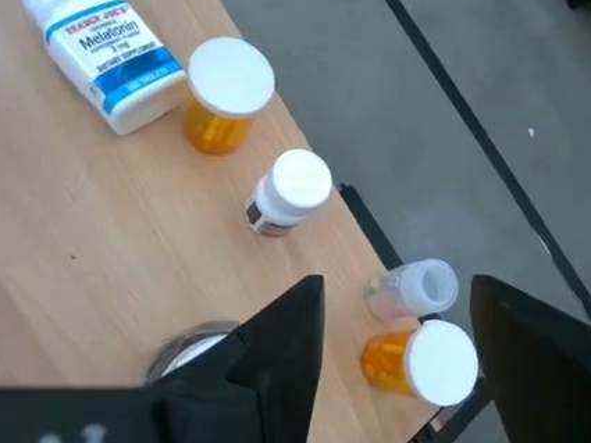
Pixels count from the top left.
The depth of point (497,99) is 1.99 m.
The depth of point (160,29) is 0.31 m.
The depth of point (335,154) is 1.65 m.
The depth of point (99,99) is 0.26 m.
The depth of point (367,145) is 1.71 m.
The depth of point (552,57) is 2.22 m.
Relative to the camera, point (239,378) sits at a depth of 0.06 m.
Measured in 3D, the distance from point (160,29) to point (335,154) is 1.36 m.
